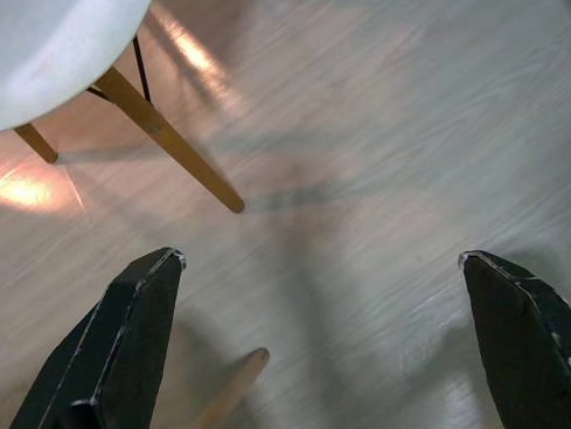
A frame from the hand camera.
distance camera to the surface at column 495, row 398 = 0.090 meters.
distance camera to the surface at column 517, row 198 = 0.598 meters.
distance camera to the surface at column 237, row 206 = 0.696 meters.
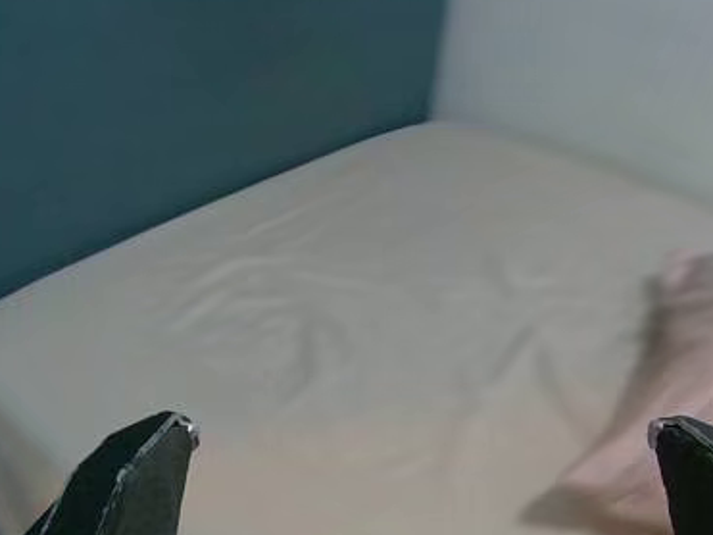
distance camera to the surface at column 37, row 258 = 0.820 meters.
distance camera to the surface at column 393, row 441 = 0.623 meters.
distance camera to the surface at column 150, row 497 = 0.092 meters.
